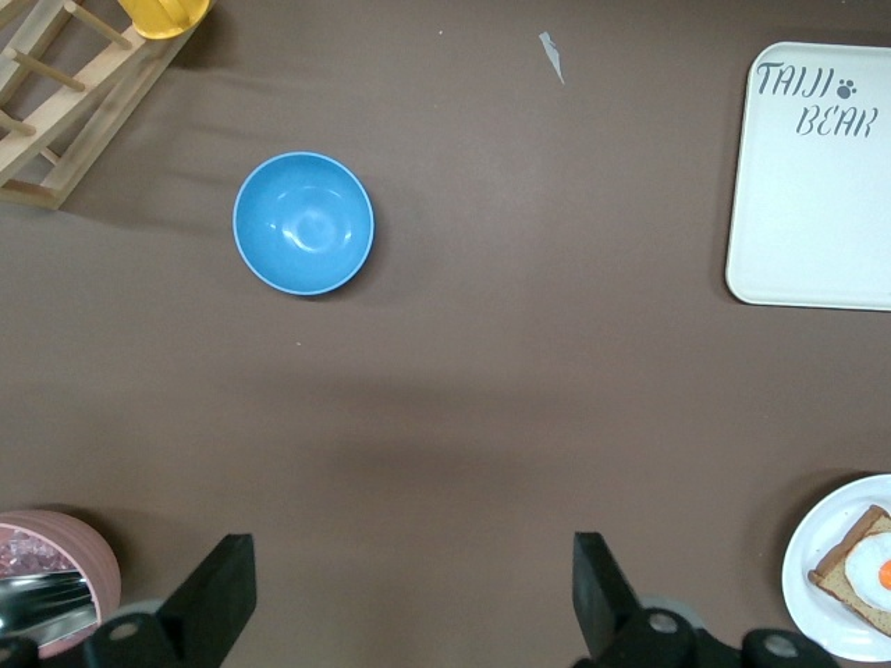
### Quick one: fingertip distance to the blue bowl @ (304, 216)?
44.9 cm.

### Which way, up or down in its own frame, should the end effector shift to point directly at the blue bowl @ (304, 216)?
Up.

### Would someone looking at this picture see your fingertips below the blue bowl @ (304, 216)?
Yes.

